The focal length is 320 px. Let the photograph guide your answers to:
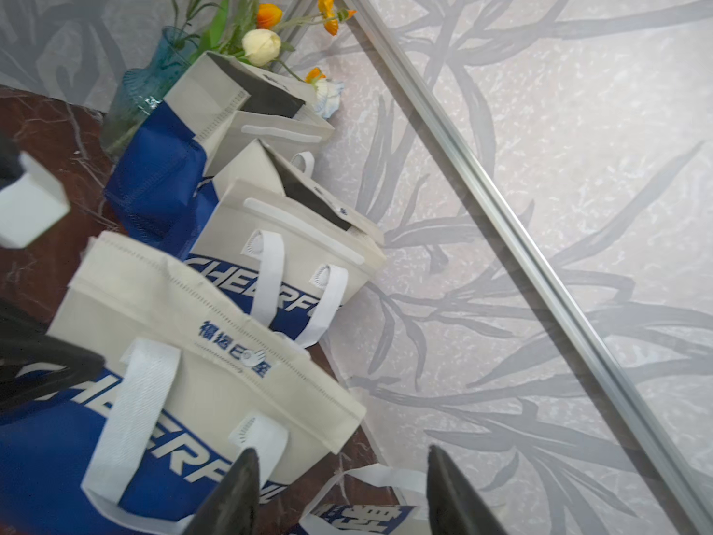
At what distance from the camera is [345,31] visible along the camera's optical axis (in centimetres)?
60.2

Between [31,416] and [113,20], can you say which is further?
[113,20]

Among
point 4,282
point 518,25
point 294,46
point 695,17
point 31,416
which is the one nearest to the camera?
point 31,416

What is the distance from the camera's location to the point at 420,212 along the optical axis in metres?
0.565

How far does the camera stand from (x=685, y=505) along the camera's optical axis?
0.396 meters

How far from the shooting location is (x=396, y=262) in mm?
594

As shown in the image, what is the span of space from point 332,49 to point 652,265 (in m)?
0.594

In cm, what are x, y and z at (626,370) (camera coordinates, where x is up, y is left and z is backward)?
(-12.9, -35.7, -44.7)

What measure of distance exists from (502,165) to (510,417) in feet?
1.195

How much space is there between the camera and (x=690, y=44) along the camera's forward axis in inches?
15.70

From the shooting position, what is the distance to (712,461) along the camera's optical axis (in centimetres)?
41.3

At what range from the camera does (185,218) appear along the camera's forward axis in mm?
366

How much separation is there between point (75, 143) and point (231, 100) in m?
0.314

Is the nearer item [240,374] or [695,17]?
[240,374]

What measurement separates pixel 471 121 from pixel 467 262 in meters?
0.203

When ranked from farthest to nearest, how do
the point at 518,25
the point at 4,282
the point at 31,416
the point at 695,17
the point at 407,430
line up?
the point at 407,430, the point at 518,25, the point at 695,17, the point at 4,282, the point at 31,416

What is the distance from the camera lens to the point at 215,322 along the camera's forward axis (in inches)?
7.69

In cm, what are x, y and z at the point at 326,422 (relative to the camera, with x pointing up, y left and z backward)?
(-10.3, 2.2, -22.7)

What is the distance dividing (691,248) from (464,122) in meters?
0.319

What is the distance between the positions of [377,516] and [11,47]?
0.735m

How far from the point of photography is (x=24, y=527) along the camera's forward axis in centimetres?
22.0

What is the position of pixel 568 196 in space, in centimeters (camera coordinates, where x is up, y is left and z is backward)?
(9.0, -29.0, -46.4)

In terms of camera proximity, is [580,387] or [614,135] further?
[580,387]
